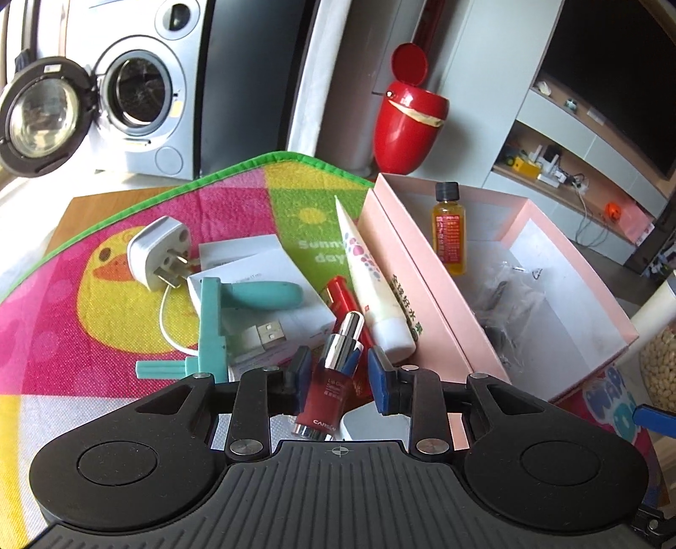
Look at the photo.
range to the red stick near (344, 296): 20.5 cm
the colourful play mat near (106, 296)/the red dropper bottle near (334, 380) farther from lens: the colourful play mat
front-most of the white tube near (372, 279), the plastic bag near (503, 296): the white tube
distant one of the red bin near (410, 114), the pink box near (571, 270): the red bin
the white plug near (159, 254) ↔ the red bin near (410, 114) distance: 106.3 cm
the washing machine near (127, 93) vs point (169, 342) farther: the washing machine near (127, 93)
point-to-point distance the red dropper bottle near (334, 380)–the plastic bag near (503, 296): 18.5 cm
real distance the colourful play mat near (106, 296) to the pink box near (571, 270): 40.2 cm
